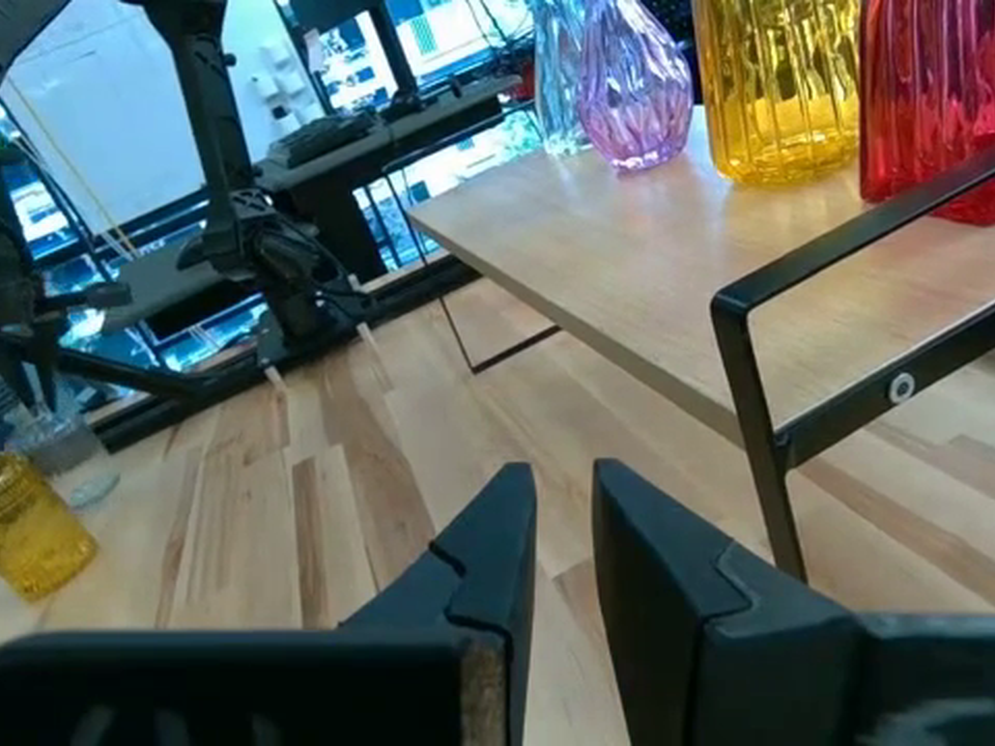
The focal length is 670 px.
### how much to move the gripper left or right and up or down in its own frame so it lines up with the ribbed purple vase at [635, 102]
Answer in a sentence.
You'd move 61 millimetres to the right and 66 millimetres up.

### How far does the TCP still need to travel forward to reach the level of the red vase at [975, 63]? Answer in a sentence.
The red vase at [975, 63] is 111 millimetres ahead.

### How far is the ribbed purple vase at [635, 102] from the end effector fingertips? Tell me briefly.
296 millimetres, roughly.

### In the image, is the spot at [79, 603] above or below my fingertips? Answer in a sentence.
In the image, the spot at [79, 603] is below the fingertips.

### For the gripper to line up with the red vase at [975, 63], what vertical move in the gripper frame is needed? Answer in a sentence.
Nudge it 72 millimetres up.

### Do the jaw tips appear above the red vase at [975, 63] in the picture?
No.

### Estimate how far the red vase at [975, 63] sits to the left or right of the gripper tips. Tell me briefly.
About 124 millimetres to the right.

